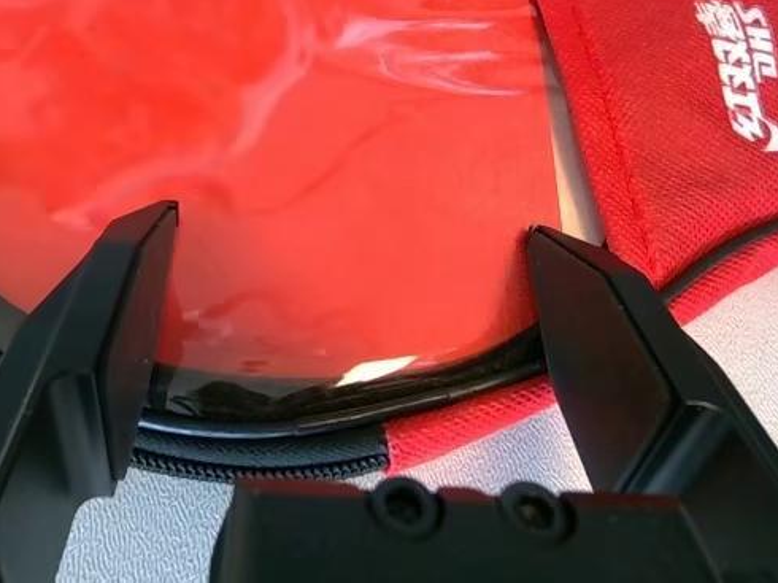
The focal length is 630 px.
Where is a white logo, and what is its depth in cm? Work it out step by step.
Location: (742, 35)
Endpoints: (720, 82), (775, 64)
Span in pixels = √((775 - 720)² + (82 - 64)²) = 58 px
True span ≈ 1.3 cm
Distance from the camera = focal length · true span / span in pixels = 630 · 1.3 / 58 = 14.1 cm
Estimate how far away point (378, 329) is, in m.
0.112
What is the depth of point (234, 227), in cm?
12.2
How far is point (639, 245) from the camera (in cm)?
12.4
